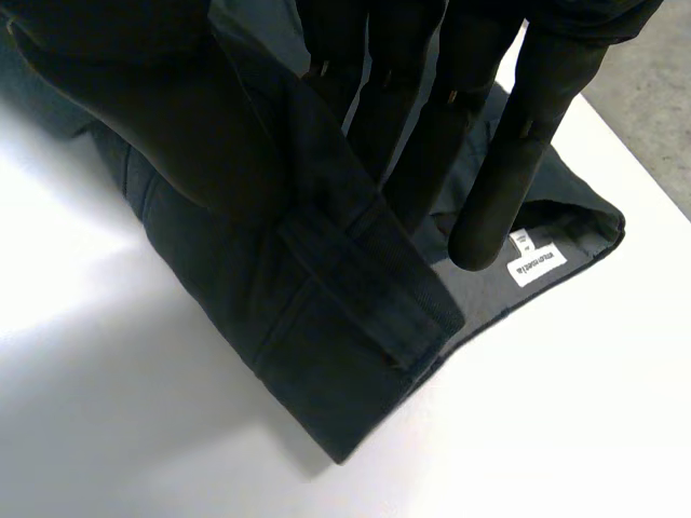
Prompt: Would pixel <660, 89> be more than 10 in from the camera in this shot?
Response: Yes

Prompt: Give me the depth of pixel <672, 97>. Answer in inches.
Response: Roughly 22.4 in from the viewpoint.

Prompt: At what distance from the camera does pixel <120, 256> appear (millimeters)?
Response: 180 mm.

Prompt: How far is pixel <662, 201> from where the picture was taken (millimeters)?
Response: 562 mm, roughly.

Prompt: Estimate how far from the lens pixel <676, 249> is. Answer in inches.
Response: 18.5 in.

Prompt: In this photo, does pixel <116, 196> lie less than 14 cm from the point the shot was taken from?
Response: No

